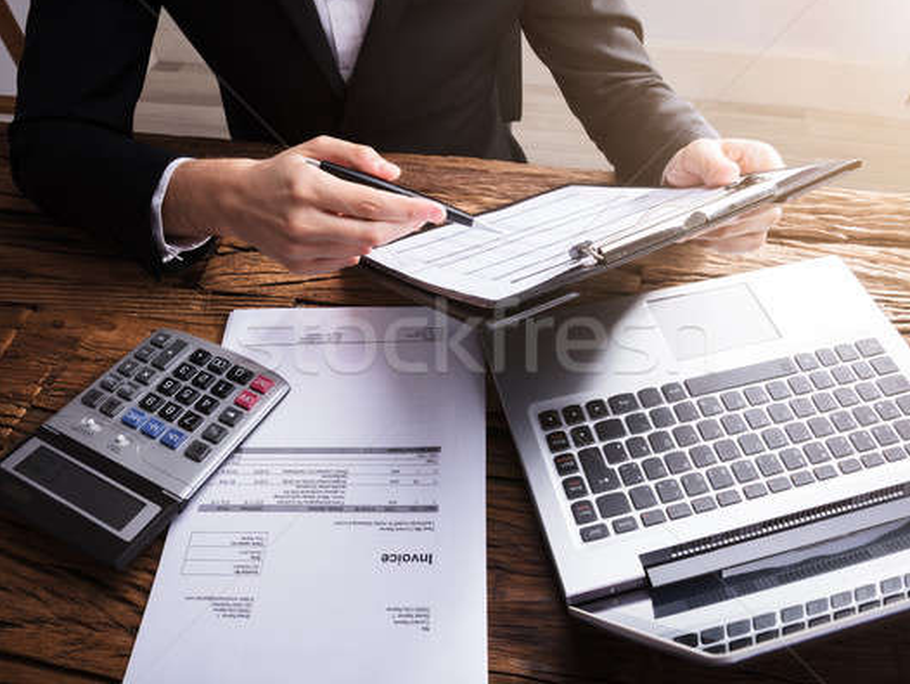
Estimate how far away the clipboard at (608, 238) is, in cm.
50.3
